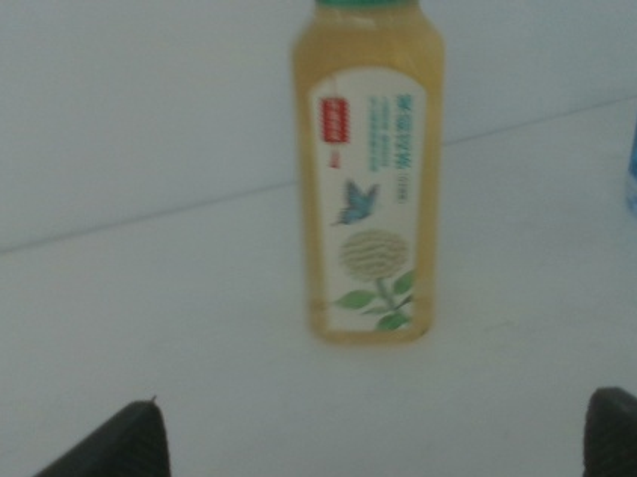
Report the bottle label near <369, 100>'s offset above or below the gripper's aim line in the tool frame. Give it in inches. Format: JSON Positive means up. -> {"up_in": 1.4}
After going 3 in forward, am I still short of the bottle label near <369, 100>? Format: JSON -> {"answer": true}
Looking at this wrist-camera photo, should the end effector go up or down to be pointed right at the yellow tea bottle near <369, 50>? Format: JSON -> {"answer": "up"}
